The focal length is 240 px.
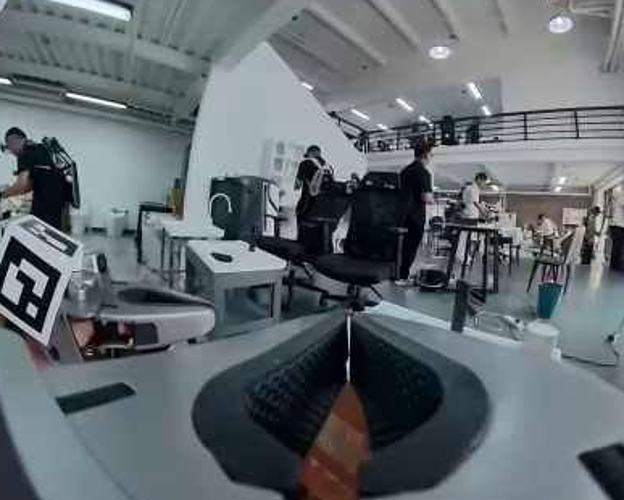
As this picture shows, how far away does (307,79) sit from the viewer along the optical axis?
7.75 metres

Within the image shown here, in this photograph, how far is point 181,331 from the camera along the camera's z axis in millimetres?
204

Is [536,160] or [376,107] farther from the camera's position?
[376,107]

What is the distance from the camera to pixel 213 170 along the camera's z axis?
303.9cm

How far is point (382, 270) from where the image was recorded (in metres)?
1.62

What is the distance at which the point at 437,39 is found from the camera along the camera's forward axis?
5.14 metres

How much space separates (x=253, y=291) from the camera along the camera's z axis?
202.9cm

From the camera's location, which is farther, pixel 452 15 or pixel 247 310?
pixel 452 15

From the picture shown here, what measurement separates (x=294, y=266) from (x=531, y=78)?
7.44m

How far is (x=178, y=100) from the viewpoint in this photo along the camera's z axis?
405.9 cm

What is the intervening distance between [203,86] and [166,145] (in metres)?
2.56

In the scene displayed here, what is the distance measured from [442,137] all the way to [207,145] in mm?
6497

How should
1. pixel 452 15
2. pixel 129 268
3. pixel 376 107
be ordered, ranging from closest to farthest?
pixel 129 268
pixel 452 15
pixel 376 107

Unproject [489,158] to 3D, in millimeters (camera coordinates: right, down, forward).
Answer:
(4629, -2208, 5033)

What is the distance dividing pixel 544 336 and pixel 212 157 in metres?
3.45

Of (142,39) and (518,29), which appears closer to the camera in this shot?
(142,39)

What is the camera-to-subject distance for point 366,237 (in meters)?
2.03

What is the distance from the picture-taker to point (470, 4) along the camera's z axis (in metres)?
3.33

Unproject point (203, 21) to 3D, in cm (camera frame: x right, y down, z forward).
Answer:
(-132.4, -241.3, 189.0)

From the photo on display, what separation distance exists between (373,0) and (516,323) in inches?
294.14

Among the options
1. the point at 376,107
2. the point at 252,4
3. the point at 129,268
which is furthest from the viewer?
the point at 376,107

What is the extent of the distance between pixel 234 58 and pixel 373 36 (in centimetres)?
627.2

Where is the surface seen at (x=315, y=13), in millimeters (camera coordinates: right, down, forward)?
(-135, -6309, 4693)
